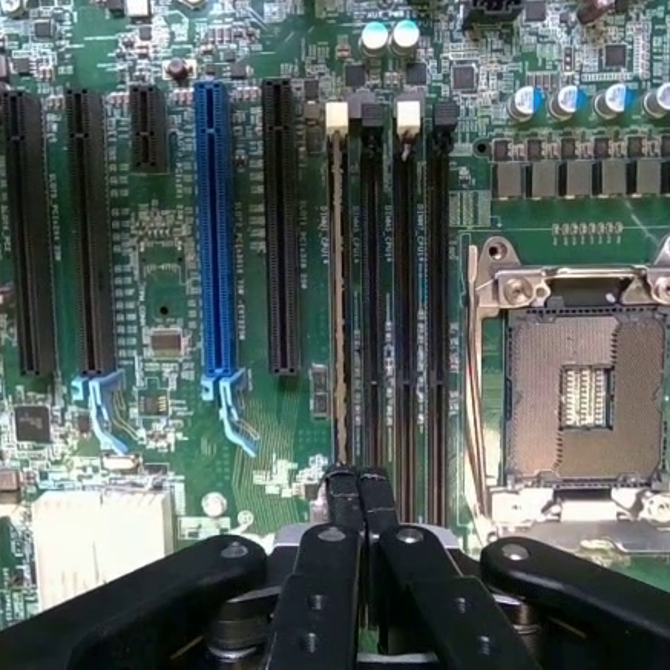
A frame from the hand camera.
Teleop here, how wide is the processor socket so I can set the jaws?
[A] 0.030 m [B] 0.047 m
B

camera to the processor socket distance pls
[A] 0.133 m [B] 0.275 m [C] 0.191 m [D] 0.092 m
C

